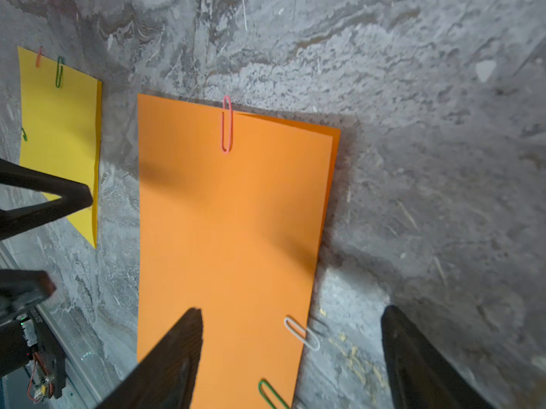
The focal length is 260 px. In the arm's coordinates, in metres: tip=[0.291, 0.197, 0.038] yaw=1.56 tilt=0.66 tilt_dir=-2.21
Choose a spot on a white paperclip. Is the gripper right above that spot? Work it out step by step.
White paperclip: pixel (301, 333)
Spot straight below the gripper: (326, 290)
Gap right in the picture ≈ -0.014 m
Gap up in the picture ≈ -0.024 m
Picture right, in the arm's axes = (cos(yaw), sin(yaw)) = (cos(1.56), sin(1.56)) = (0.011, 1.000)
Picture up, in the arm's axes = (-sin(yaw), cos(yaw)) = (-1.000, 0.011)
Move = gap right * picture right + gap up * picture up = -0.014 * (0.011, 1.000) + (-0.024) * (-1.000, 0.011) = (0.024, -0.014) m
Goal = tip + move = (0.291, 0.197) + (0.024, -0.014) = (0.315, 0.183) m
Length of the move = sqrt(0.024^2 + (-0.014)^2) = 0.028 m
Lined up (within 0.02 m)? 0.028 >= 0.02, so no
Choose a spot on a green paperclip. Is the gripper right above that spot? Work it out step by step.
Green paperclip: pixel (59, 71)
Spot straight below the gripper: (326, 290)
Gap right in the picture ≈ -0.286 m
Gap up in the picture ≈ 0.131 m
Picture right, in the arm's axes = (cos(yaw), sin(yaw)) = (cos(1.56), sin(1.56)) = (0.011, 1.000)
Picture up, in the arm's axes = (-sin(yaw), cos(yaw)) = (-1.000, 0.011)
Move = gap right * picture right + gap up * picture up = -0.286 * (0.011, 1.000) + 0.131 * (-1.000, 0.011) = (-0.134, -0.285) m
Goal = tip + move = (0.291, 0.197) + (-0.134, -0.285) = (0.157, -0.088) m
Length of the move = sqrt((-0.134)^2 + (-0.285)^2) = 0.315 m
Lined up (within 0.02 m)? 0.315 >= 0.02, so no
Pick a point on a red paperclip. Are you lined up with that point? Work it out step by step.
Red paperclip: pixel (227, 124)
Spot straight below the gripper: (326, 290)
Gap right in the picture ≈ -0.059 m
Gap up in the picture ≈ 0.072 m
Picture right, in the arm's axes = (cos(yaw), sin(yaw)) = (cos(1.56), sin(1.56)) = (0.011, 1.000)
Picture up, in the arm's axes = (-sin(yaw), cos(yaw)) = (-1.000, 0.011)
Move = gap right * picture right + gap up * picture up = -0.059 * (0.011, 1.000) + 0.072 * (-1.000, 0.011) = (-0.073, -0.058) m
Goal = tip + move = (0.291, 0.197) + (-0.073, -0.058) = (0.218, 0.139) m
Length of the move = sqrt((-0.073)^2 + (-0.058)^2) = 0.093 m
Lined up (within 0.02 m)? 0.093 >= 0.02, so no
